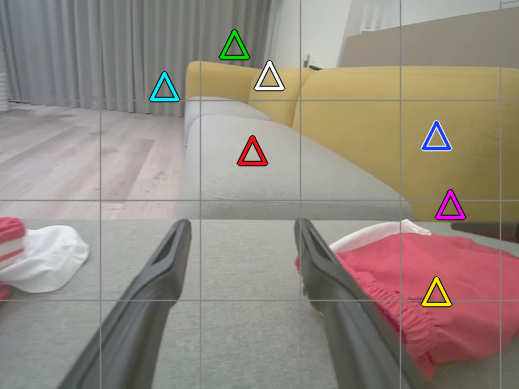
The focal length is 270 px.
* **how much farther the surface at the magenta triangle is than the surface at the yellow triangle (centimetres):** 47.1
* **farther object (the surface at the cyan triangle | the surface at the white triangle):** surface at the cyan triangle
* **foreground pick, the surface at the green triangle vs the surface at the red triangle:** surface at the red triangle
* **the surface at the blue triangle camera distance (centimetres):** 70.7
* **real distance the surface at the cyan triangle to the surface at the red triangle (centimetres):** 295.8
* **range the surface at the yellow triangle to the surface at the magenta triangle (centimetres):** 58.2
